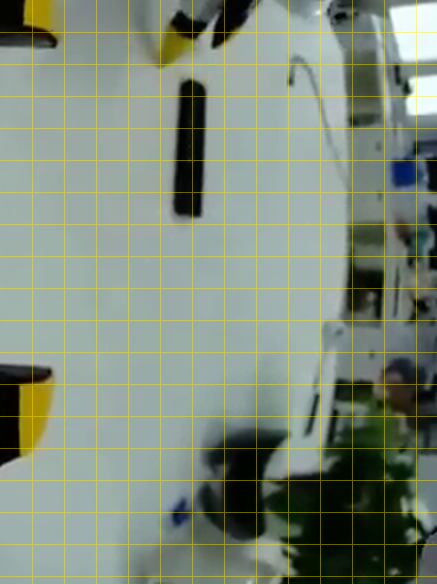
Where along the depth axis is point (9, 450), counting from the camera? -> Approx. 8.5 centimeters
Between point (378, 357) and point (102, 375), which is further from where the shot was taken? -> Point (378, 357)
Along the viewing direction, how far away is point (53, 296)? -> Approx. 25.8 centimeters
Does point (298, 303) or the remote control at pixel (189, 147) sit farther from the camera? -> Point (298, 303)
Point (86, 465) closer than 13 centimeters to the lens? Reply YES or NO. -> NO
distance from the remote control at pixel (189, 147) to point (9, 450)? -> Approx. 33.8 centimeters
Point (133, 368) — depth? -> Approx. 34.1 centimeters
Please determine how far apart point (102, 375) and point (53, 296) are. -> Approx. 8.6 centimeters
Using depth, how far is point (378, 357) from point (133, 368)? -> Approx. 240.0 centimeters
